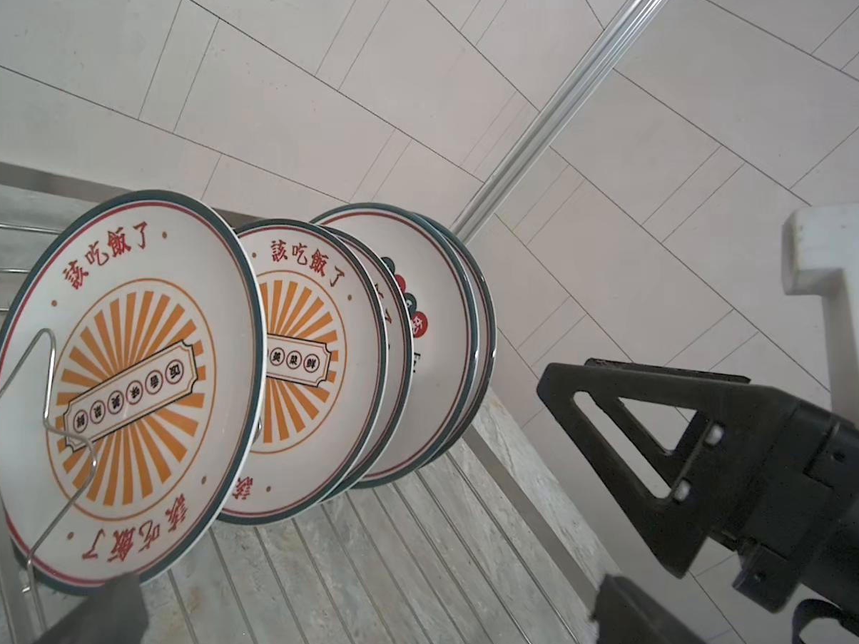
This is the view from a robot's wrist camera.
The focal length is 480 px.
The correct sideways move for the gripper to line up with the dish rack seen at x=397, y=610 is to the right.
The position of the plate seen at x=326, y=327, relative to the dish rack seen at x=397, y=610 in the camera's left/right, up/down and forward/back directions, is 49 mm left, 200 mm up and 65 mm back.
